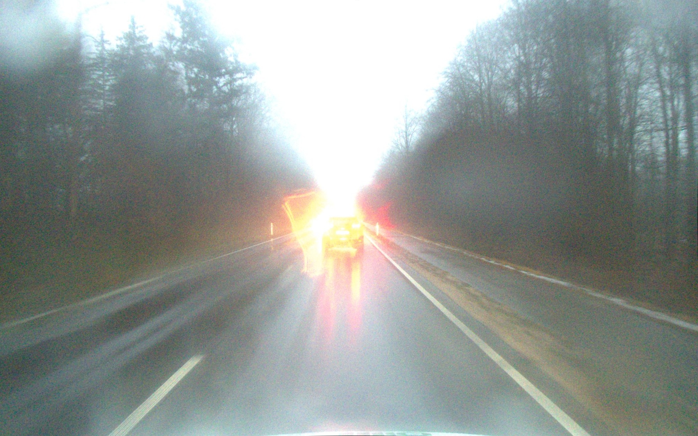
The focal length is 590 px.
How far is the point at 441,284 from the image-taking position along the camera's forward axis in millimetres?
13789

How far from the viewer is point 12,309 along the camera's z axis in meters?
10.4

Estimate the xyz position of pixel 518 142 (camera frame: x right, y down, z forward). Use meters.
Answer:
(9.56, -3.99, 34.22)

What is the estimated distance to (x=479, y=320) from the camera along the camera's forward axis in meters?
8.17

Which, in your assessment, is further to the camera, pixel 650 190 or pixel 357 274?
pixel 357 274

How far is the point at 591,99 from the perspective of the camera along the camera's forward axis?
2366 centimetres

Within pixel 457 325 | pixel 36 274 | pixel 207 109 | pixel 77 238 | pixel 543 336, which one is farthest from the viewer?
pixel 207 109

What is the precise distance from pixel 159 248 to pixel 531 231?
1972 cm

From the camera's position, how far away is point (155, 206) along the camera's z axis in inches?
1348

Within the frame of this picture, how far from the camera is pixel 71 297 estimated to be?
1199cm

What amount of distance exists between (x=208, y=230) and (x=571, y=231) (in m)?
28.6

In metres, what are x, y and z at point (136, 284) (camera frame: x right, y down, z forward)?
(-5.21, 1.59, 13.99)

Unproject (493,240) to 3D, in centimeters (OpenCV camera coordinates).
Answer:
(880, 157, 3717)

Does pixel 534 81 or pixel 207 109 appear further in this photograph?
pixel 207 109

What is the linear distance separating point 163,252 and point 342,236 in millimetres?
13093

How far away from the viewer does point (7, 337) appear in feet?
27.3

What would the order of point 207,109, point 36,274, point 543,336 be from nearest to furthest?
1. point 543,336
2. point 36,274
3. point 207,109

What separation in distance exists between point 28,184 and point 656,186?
75.1ft

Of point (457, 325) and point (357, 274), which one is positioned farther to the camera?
point (357, 274)

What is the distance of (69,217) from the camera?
104 ft

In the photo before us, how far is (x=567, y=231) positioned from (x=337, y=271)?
9.94 meters

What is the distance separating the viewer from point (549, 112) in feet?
85.2

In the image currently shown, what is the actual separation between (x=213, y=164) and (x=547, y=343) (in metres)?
61.4
